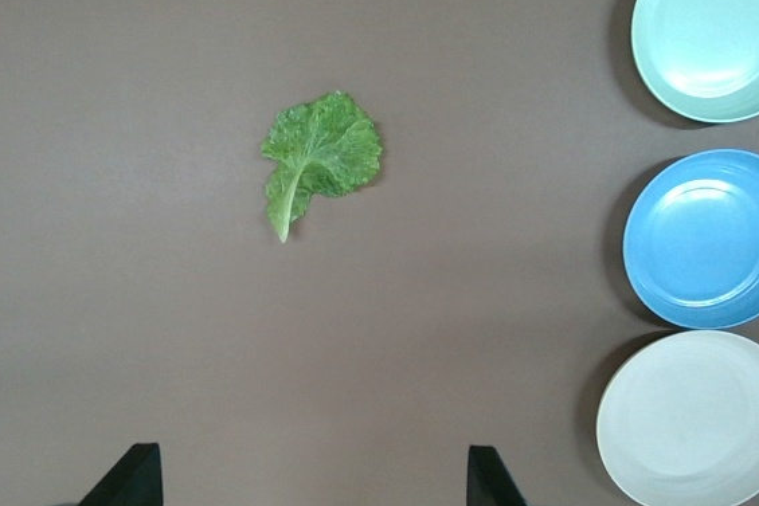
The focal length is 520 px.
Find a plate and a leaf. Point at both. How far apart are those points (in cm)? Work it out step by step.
Plate: pixel (684, 420), depth ≈ 61.1 cm
Leaf: pixel (323, 141), depth ≈ 57.0 cm
Difference in the image plane ≈ 53.2 cm
Depth difference = 61.1 - 57.0 = 4.1 cm
Total distance = √(difference in the image plane² + depth difference²) = √(53.2² + 4.1²) = 53.4 cm
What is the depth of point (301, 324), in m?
0.617
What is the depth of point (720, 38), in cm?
54.4
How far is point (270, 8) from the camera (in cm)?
56.7
